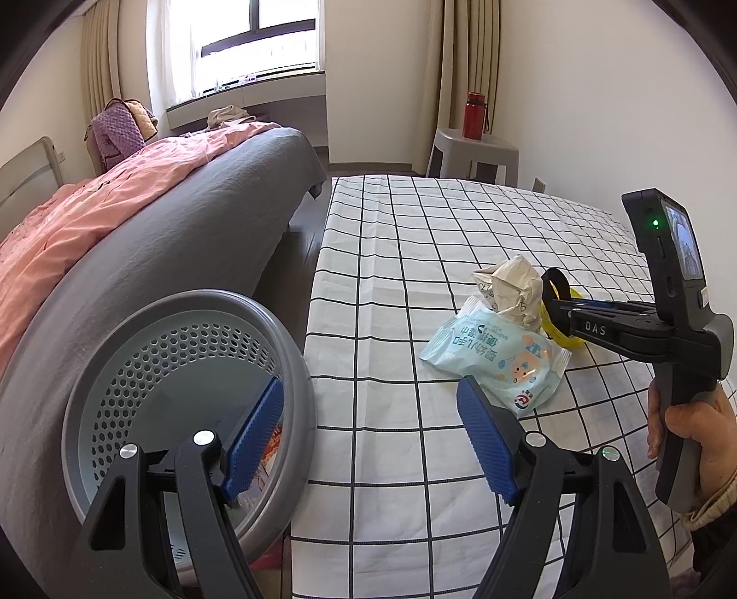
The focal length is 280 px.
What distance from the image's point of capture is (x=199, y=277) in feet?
1.38

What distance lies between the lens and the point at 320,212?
1.38 meters

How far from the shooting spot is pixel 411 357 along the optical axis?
223mm

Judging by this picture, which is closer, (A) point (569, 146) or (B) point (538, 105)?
(A) point (569, 146)

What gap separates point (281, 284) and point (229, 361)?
0.74 m

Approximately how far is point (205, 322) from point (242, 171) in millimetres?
478

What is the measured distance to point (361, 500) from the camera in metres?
0.14

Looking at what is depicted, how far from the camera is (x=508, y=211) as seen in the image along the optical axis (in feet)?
1.38

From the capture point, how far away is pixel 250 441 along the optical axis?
0.08 m

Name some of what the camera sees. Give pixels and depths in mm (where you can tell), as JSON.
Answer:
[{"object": "checked tablecloth", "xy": [414, 221], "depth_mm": 382}, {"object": "red bottle", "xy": [474, 115], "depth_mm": 769}, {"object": "grey cover", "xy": [184, 230], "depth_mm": 385}, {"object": "grey round basket", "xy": [295, 368], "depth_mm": 184}, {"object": "window", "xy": [258, 41]}, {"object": "grey stool", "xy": [479, 152], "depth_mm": 794}]

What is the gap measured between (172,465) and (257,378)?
25.1 centimetres

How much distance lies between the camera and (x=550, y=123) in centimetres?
81.5

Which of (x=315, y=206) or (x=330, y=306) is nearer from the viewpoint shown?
(x=330, y=306)

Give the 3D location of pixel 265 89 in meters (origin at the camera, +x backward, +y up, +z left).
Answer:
(-1.478, 1.640, 0.762)

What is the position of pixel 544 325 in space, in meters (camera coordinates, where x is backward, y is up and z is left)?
(-0.234, -0.010, -0.167)

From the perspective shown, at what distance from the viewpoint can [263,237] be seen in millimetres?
669

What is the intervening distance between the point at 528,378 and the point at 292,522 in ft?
0.61

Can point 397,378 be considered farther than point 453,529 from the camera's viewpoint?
Yes
